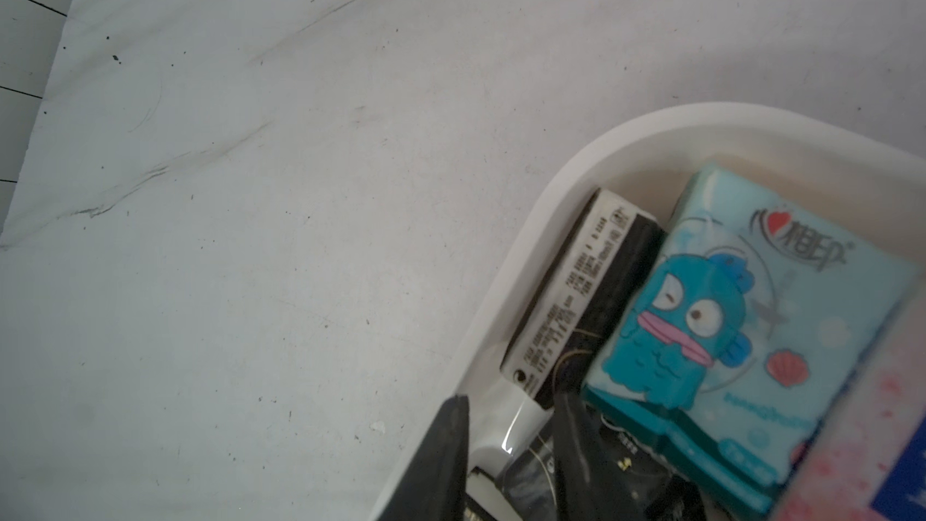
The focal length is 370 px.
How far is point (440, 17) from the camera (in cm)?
20.7
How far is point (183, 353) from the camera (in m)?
0.236
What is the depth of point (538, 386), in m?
0.111
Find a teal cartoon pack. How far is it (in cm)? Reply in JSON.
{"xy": [767, 299], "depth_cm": 9.3}
